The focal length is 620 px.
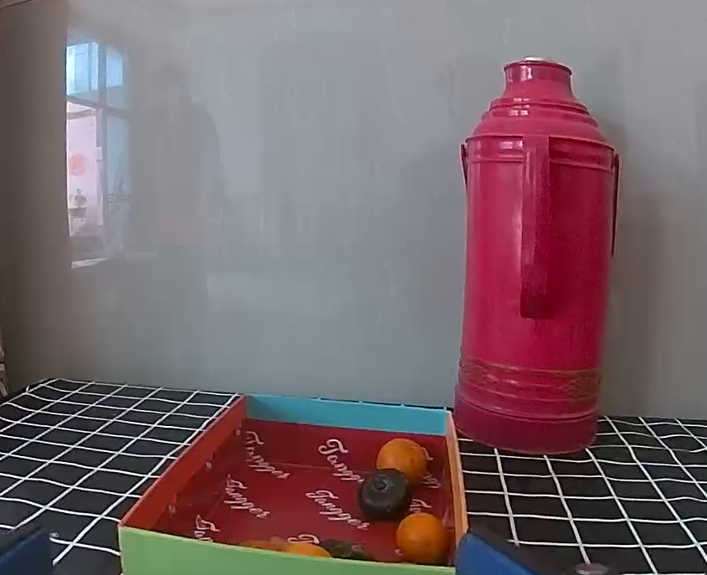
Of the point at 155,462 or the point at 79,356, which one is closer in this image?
the point at 155,462

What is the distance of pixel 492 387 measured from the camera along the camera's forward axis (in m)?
0.575

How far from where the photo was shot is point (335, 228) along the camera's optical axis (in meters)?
0.718

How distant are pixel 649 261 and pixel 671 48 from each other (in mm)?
265

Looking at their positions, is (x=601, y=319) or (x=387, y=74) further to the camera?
(x=387, y=74)

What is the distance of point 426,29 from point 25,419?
622 mm

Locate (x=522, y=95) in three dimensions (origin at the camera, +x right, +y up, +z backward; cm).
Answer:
(16.4, 18.5, -56.4)

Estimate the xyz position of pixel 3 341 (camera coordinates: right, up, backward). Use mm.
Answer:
(-487, -65, -776)

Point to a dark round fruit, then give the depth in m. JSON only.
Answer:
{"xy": [386, 495], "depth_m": 0.409}

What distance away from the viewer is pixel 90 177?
2.455 feet

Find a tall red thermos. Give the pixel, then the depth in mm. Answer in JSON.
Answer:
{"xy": [537, 268], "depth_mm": 517}

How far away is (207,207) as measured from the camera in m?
0.734

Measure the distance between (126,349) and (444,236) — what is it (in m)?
0.418

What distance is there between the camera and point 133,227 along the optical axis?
74.7 cm

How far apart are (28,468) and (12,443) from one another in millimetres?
69

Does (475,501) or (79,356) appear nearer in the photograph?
(475,501)

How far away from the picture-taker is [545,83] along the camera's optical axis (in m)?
0.563

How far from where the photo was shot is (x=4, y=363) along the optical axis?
0.771 metres

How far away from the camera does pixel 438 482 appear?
18.38 inches
